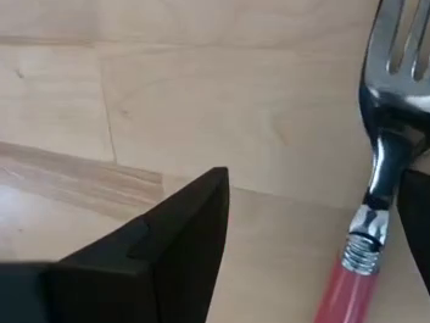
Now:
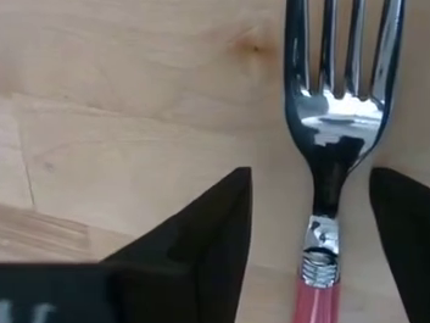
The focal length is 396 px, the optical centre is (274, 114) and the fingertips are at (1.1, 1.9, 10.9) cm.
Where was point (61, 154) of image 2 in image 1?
[136, 99]
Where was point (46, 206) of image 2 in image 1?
[125, 157]
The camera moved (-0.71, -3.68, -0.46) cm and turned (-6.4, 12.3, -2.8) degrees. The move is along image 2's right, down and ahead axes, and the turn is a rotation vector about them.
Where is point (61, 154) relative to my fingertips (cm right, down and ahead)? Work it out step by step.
In image 1: (136, 99)
Lens distortion: small
With the camera's turn undone = (136, 99) rotated by (6.4, -12.3, 2.8) degrees = (31, 40)
Disparity in y = 40 - 154 = -114 px
Pixels from centre = 40 - 114 = -74 px
Depth = (focal length × move down - pixels from centre × move ahead) / disparity = (396 × (-3.68) - (-74) × (-0.46)) / (-114) = (-1457.28 - 34.04) / (-114) = -1491.32 / (-114) = 13.1 cm
Right of the camera = (x - centre x) × depth / focal length = (61 - 274) × 13.1 / 396 = -7.0 cm
Down from the camera = (y - centre y) × depth / focal length = (154 - 114) × 13.1 / 396 = 1.3 cm
From the fingertips = (right, down, depth) - fingertips = (-7.0, 1.3, 13.1) - (1.1, 1.9, 10.9) = (-8.1, -0.6, 2.2) cm
Would closing now pinch that exact spot? no
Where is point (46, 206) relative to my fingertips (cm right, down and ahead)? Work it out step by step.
In image 1: (125, 157)
Lens distortion: small
With the camera's turn undone = (125, 157) rotated by (6.4, -12.3, 2.8) degrees = (18, 104)
Disparity in y = 104 - 206 = -102 px
Pixels from centre = 104 - 114 = -10 px
Depth = (focal length × move down - pixels from centre × move ahead) / disparity = (396 × (-3.68) - (-10) × (-0.46)) / (-102) = (-1457.28 - 4.6) / (-102) = -1461.88 / (-102) = 14.3 cm
Right of the camera = (x - centre x) × depth / focal length = (46 - 274) × 14.3 / 396 = -8.2 cm
Down from the camera = (y - centre y) × depth / focal length = (206 - 114) × 14.3 / 396 = 3.3 cm
From the fingertips = (right, down, depth) - fingertips = (-8.2, 3.3, 14.3) - (1.1, 1.9, 10.9) = (-9.3, 1.4, 3.4) cm
Would closing now pinch that exact spot? no
